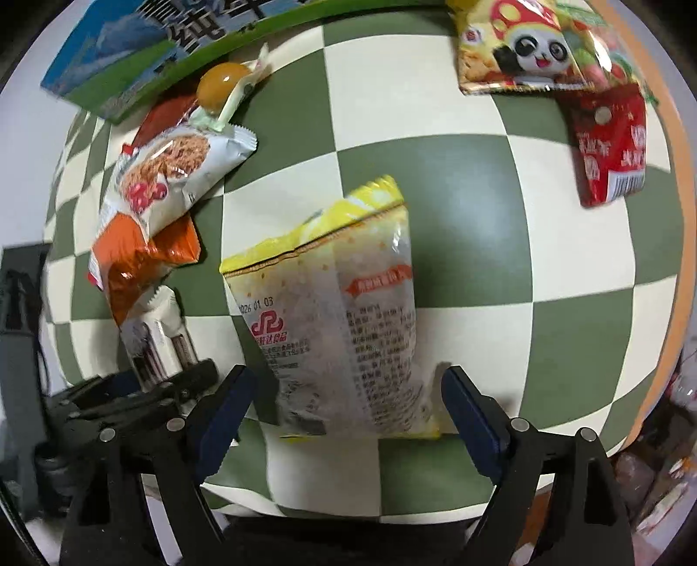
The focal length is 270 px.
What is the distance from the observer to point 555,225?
0.090 m

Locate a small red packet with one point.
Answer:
[609, 147]

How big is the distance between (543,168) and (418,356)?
4.21 inches

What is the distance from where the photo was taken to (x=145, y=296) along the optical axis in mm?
149

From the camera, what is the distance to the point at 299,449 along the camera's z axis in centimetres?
13.7

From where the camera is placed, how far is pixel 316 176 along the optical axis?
121 mm

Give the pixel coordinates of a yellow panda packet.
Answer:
[513, 48]

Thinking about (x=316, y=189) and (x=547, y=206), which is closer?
(x=547, y=206)

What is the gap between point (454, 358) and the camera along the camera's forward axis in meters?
0.110

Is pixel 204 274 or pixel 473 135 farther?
pixel 204 274

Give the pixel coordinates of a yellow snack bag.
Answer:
(340, 322)

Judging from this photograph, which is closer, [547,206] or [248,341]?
[547,206]

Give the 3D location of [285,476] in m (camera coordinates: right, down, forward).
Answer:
(-0.041, 0.117, 0.141)

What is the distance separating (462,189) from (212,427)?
0.430ft

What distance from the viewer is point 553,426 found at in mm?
97

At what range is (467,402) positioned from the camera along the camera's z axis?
8.1 cm

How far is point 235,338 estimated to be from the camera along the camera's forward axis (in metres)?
0.144

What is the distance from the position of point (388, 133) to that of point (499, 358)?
0.115 m

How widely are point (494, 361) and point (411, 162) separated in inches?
3.79

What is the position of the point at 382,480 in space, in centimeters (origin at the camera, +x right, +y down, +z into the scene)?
(2.0, 10.6, 12.6)
